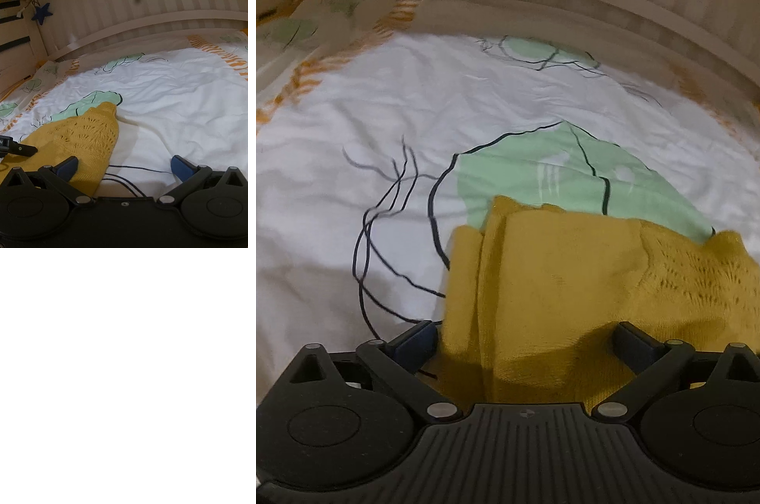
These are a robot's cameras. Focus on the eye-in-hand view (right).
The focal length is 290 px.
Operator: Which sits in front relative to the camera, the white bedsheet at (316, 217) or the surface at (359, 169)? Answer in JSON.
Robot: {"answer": "white bedsheet at (316, 217)"}
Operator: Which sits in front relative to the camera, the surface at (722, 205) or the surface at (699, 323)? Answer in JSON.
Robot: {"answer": "surface at (699, 323)"}
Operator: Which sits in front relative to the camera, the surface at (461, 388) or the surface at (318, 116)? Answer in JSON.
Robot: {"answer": "surface at (461, 388)"}
